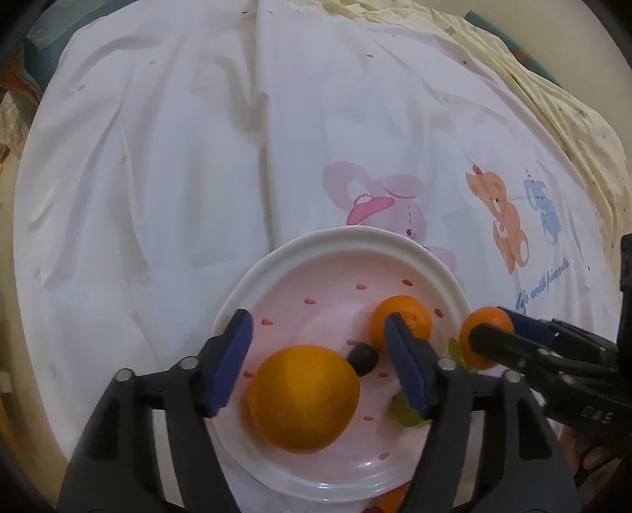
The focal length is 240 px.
Query: Identify the one closer to the camera: the point at (411,176) or the pink plate near (339,245).
Result: pink plate near (339,245)
Query: Depth of the dark grape near (363,357) from the viewer in centimetres? Number only.
Result: 15.2
Query: Report the depth value at the big orange near (303,399). In centimetres, please. Number only.
Result: 9.6
Query: What's the range from the camera to the point at (187,291) in centimetres? Number only.
Result: 13.5
